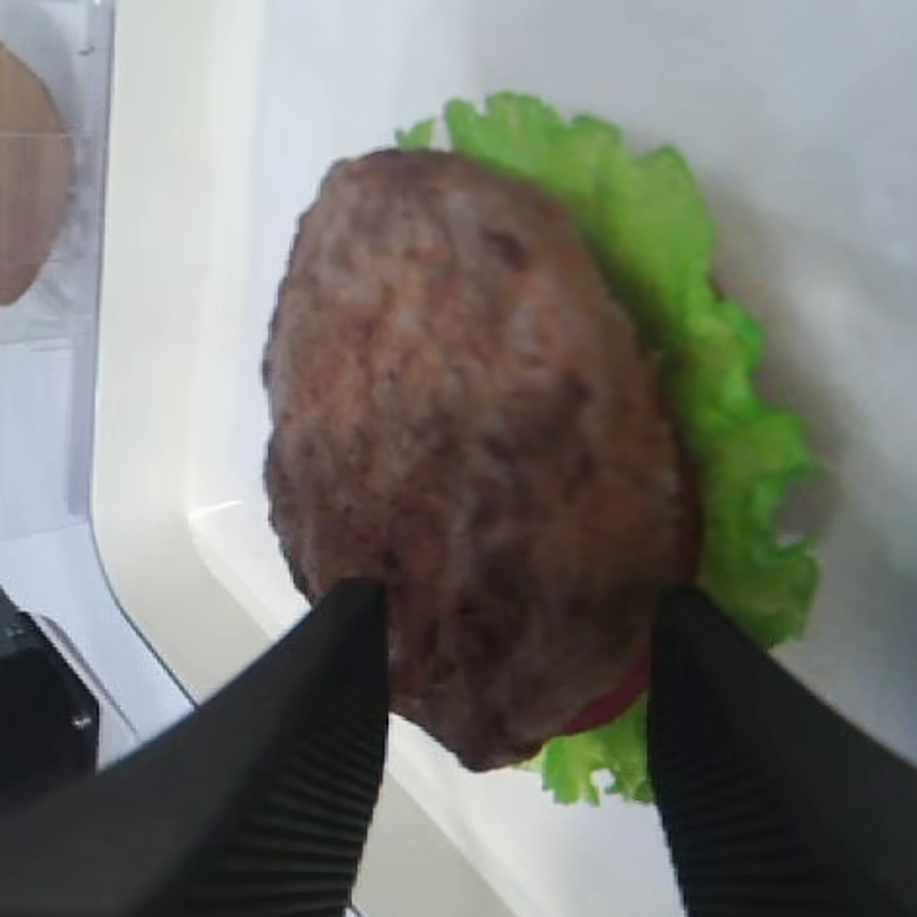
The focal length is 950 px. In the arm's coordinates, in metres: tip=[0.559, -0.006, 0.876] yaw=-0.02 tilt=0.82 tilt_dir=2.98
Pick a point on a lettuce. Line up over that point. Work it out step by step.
Lettuce: pixel (636, 204)
Spot straight below the gripper: (553, 620)
Offset right in the picture ≈ -0.004 m
Offset up in the picture ≈ 0.053 m
Picture right, in the arm's axes = (cos(yaw), sin(yaw)) = (cos(-0.02), sin(-0.02)) = (1.000, -0.020)
Picture up, in the arm's axes = (-sin(yaw), cos(yaw)) = (0.020, 1.000)
Move = offset right × picture right + offset up × picture up = -0.004 × (1.000, -0.020) + 0.053 × (0.020, 1.000) = (-0.003, 0.053) m
New position = tip + move = (0.559, -0.006) + (-0.003, 0.053) = (0.556, 0.047) m
Distance to move = √((-0.003)² + 0.053²) = 0.053 m
Already lined up (within 0.02 m)? 0.053 ≥ 0.02, so no
